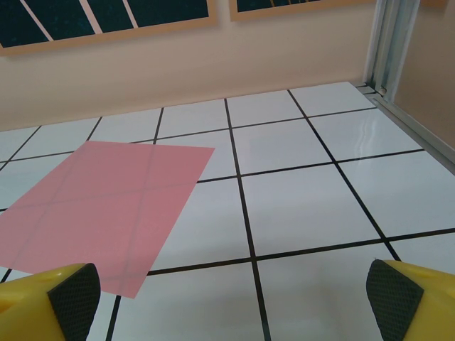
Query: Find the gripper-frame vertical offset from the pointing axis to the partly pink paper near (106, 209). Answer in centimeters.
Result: down by 8.2
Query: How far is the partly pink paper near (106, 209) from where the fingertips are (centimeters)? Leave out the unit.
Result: 21.8
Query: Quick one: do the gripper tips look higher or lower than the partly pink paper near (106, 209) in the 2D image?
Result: lower
